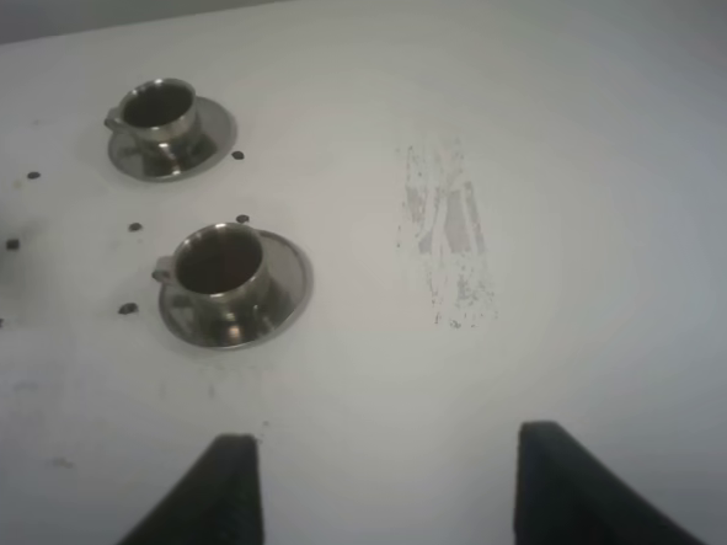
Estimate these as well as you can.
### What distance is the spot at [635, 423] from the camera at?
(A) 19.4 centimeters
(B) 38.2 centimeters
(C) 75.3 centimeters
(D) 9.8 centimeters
(B) 38.2 centimeters

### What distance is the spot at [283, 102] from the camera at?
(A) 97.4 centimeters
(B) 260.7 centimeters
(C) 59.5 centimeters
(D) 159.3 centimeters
(C) 59.5 centimeters

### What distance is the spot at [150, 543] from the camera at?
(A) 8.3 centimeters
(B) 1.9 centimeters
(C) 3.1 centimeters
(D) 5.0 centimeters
(A) 8.3 centimeters

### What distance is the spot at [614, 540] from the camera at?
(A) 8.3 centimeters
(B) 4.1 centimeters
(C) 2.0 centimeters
(A) 8.3 centimeters

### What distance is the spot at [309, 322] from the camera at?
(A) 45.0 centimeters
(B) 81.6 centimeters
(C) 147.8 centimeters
(A) 45.0 centimeters

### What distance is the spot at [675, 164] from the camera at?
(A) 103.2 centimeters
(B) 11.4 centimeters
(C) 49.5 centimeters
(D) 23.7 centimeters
(C) 49.5 centimeters

